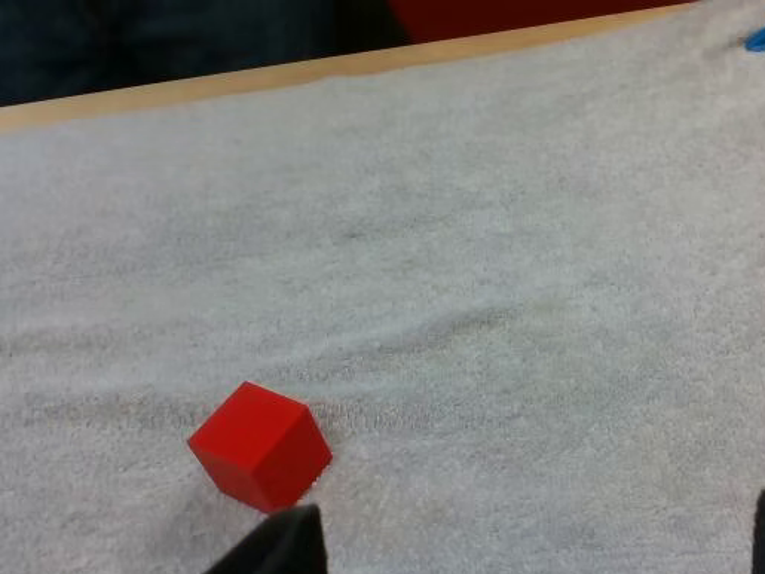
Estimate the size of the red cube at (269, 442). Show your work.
Real size ≈ 5.4 cm
Edges: (222, 490), (306, 406)
Apparent size = √((306 − 222)² + (490 − 406)²) = 119 px
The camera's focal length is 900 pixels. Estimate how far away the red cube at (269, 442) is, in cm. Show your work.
Distance = focal length × real size / apparent size = 900 × 5.4 / 119 = 40.8 cm
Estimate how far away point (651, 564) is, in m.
0.350
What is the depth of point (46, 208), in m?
0.591
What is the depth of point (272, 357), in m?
0.463
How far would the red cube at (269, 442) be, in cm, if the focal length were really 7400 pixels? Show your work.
Distance = focal length × real size / apparent size = 7400 × 5.4 / 119 = 335.8 cm
